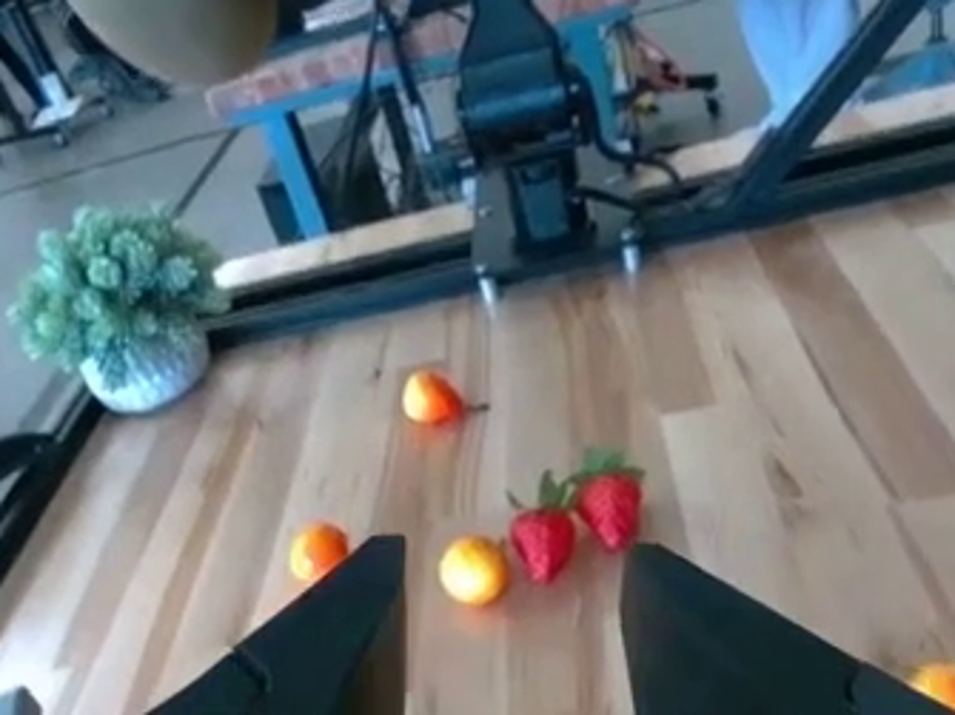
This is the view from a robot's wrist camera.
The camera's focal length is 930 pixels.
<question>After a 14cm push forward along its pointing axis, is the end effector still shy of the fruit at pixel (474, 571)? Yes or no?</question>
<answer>Yes</answer>
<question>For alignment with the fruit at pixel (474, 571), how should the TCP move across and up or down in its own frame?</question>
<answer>Right: 0.8cm and down: 15.1cm</answer>
